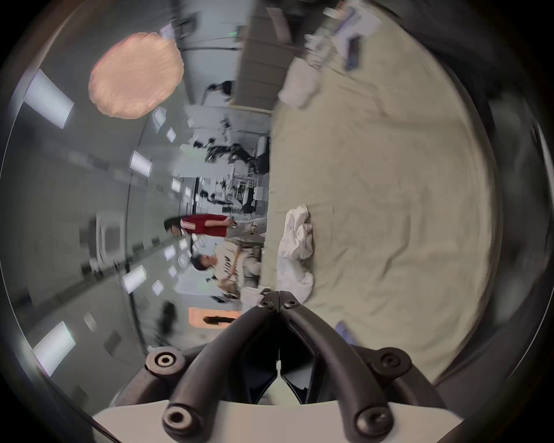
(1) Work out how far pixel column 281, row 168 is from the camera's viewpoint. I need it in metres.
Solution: 0.841
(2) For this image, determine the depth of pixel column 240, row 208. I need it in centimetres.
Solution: 427.9
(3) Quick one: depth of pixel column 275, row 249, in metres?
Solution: 0.877
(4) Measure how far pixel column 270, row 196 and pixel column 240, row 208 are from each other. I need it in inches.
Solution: 132.8
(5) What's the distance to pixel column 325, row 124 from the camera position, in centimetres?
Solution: 44.5
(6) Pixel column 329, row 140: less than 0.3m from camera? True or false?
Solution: False
